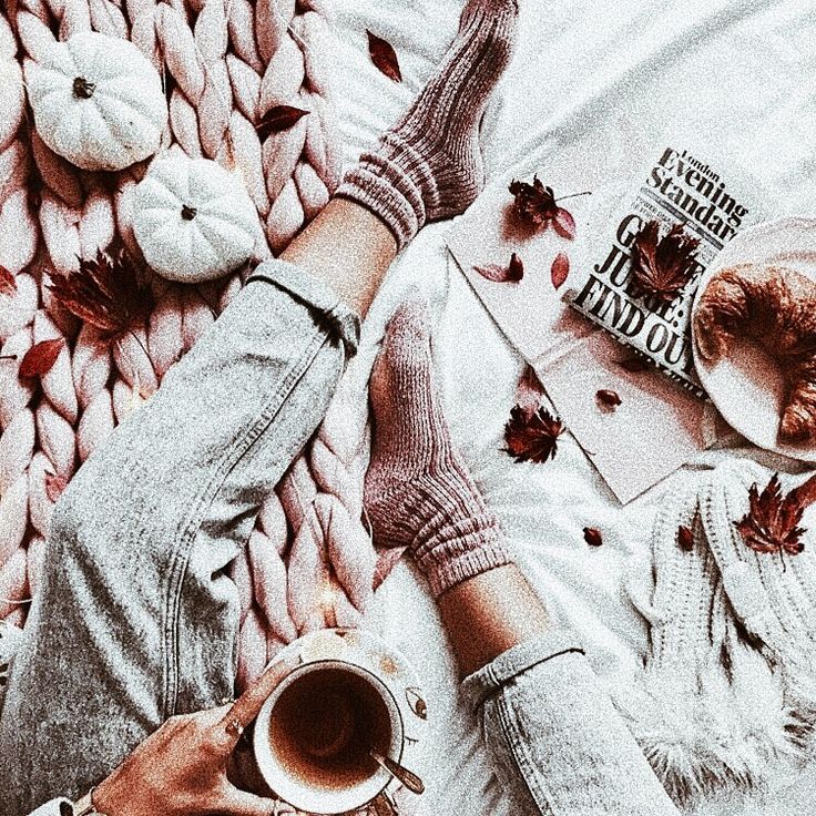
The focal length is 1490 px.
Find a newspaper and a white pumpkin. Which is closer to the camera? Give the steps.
Newspaper: pixel (613, 265), depth: about 144.2 cm
White pumpkin: pixel (97, 101), depth: about 130.8 cm
Depths: 130.8 < 144.2
Closer: white pumpkin
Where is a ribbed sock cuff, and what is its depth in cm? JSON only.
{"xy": [389, 189], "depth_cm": 138.7}
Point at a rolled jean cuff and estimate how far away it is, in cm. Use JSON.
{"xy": [518, 663], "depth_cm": 133.0}
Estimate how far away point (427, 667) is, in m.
1.386
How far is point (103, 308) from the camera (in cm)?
133.2
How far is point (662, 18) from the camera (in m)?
1.461
